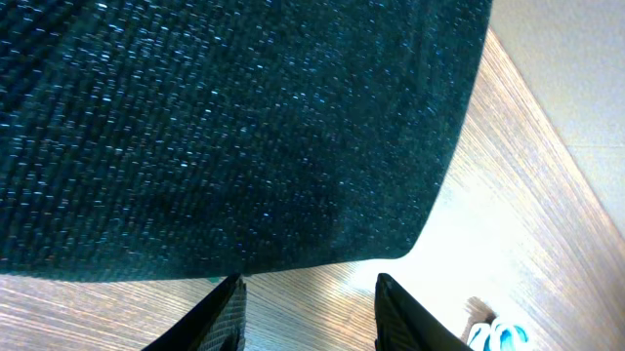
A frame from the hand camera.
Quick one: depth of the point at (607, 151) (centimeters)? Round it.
It's 42 cm away.

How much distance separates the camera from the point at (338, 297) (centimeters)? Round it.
Close to 31 cm.

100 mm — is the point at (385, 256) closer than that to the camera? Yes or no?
No

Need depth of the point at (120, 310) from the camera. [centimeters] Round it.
Somewhere near 23 cm.

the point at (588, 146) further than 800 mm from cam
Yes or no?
No

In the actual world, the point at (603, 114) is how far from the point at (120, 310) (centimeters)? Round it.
Estimated: 54 cm.

